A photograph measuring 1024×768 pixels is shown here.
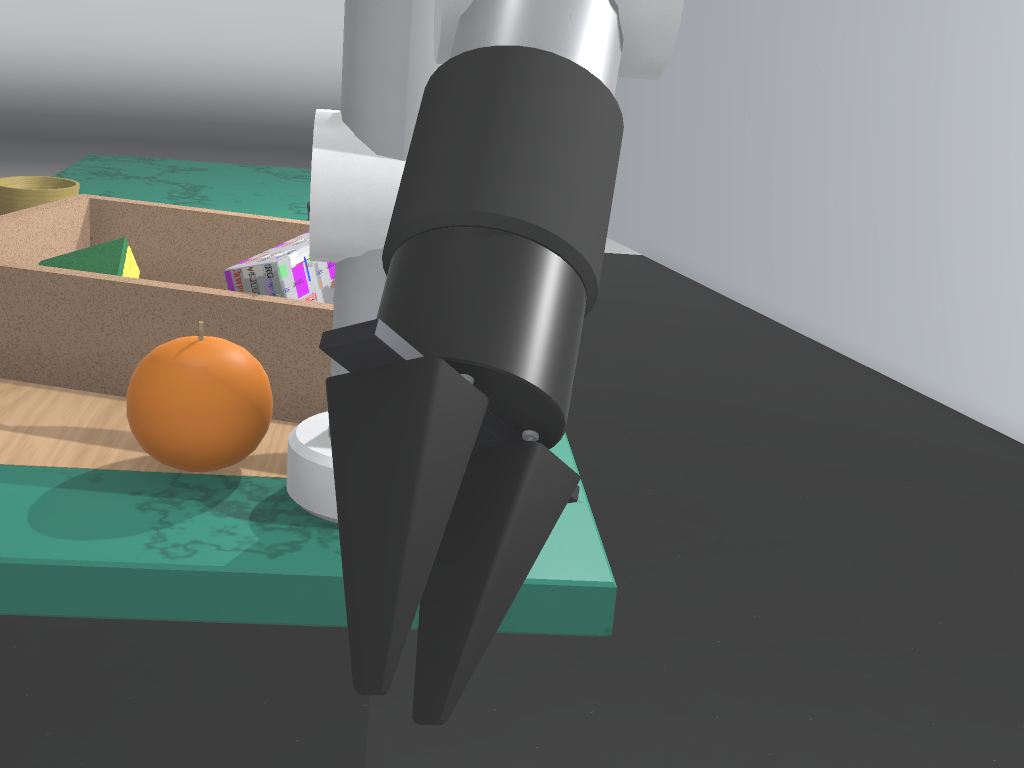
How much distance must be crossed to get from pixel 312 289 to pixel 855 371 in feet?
10.821

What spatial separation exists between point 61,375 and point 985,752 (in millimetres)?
1597

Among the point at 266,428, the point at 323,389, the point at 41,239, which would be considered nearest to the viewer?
the point at 266,428

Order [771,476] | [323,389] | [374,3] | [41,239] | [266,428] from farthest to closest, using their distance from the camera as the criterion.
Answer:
[771,476]
[41,239]
[323,389]
[266,428]
[374,3]

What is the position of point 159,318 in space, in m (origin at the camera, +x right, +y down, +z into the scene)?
(-0.219, -0.041, 0.823)

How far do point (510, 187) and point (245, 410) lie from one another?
35.4 cm

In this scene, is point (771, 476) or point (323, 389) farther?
point (771, 476)

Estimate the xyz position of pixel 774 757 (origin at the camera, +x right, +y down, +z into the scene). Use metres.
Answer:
(0.379, 0.539, 1.913)

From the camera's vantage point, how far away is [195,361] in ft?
2.300

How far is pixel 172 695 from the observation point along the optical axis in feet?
6.379

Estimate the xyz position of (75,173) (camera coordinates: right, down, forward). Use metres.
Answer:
(-0.540, -0.260, 1.640)

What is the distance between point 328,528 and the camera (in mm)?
674

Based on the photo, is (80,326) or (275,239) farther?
(275,239)

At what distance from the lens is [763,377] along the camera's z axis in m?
3.820

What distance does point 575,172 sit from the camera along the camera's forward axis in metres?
0.403

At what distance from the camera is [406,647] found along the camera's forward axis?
213.7cm

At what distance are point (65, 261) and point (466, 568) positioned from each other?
0.681 m

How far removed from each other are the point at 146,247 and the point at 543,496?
2.543ft

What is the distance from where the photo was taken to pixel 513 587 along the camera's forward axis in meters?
0.377

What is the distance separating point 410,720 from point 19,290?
1.233m

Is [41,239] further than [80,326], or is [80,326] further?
[41,239]

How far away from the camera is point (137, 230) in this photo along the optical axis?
1081mm

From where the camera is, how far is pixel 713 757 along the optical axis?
1900 millimetres
